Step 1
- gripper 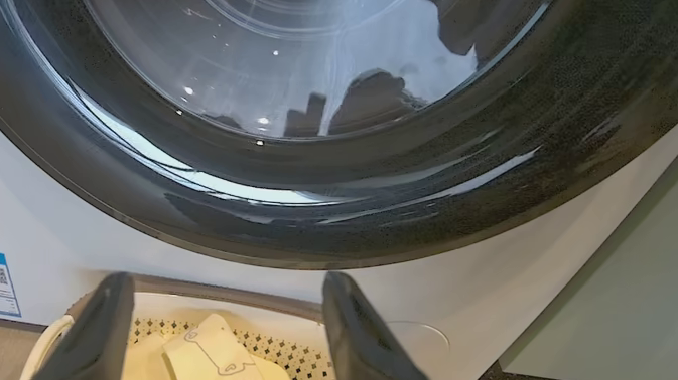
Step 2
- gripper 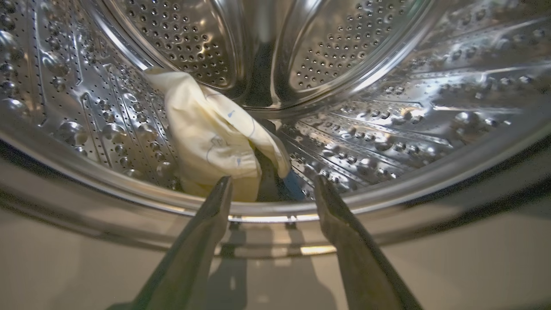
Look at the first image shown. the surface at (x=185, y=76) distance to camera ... 33.5 cm.
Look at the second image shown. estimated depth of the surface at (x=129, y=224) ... 13.7 cm.
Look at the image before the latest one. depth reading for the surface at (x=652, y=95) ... 31.3 cm.
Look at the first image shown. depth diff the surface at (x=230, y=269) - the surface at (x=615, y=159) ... 11.5 cm.
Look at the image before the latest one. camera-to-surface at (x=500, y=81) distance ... 33.2 cm.
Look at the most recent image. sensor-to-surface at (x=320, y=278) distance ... 14.7 cm.
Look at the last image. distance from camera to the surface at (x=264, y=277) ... 14.7 cm.
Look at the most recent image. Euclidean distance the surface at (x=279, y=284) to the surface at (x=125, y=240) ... 10.5 cm.
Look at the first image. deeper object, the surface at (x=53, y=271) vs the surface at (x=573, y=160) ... The surface at (x=53, y=271).
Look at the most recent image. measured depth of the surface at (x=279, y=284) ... 14.6 cm.
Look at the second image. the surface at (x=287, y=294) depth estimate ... 14.3 cm.
